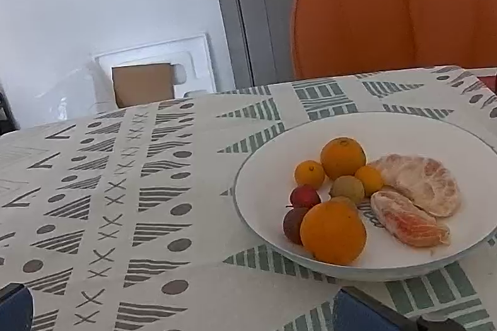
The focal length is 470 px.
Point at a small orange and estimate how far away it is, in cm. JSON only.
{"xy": [332, 232], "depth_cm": 27.6}
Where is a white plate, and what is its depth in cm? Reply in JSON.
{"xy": [266, 181], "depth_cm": 36.4}
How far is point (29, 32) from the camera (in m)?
1.825
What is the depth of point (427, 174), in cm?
32.4
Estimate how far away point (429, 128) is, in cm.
35.8
